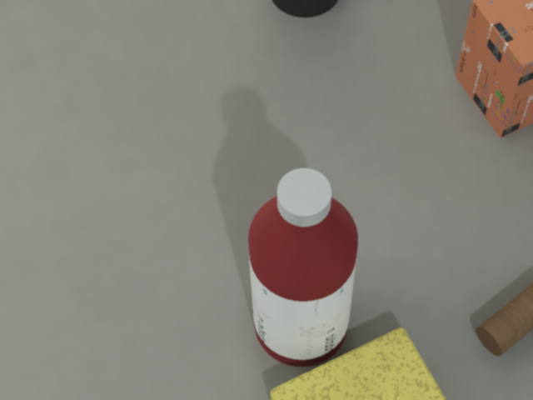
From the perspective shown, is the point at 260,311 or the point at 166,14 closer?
the point at 260,311

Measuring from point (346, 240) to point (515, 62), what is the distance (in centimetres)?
21.4

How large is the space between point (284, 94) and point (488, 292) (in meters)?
0.22

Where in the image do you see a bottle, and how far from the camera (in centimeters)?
(302,270), 65.5 centimeters

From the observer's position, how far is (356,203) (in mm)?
839

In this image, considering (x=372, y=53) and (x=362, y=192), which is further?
(x=372, y=53)

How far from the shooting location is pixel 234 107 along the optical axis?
88.1 cm

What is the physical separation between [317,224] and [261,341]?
0.540 ft

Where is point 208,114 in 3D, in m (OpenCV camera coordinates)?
(-0.045, -0.066, 0.878)

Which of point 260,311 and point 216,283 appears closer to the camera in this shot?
point 260,311

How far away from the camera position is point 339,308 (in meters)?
0.71

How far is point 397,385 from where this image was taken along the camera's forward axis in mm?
741

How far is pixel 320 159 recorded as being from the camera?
858 millimetres

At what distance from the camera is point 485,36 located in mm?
811

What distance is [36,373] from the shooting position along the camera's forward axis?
30.77 inches

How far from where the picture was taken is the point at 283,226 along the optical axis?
0.64 metres

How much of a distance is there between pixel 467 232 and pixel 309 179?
0.768 feet

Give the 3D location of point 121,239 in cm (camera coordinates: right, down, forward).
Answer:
(-10.6, 2.9, 82.9)
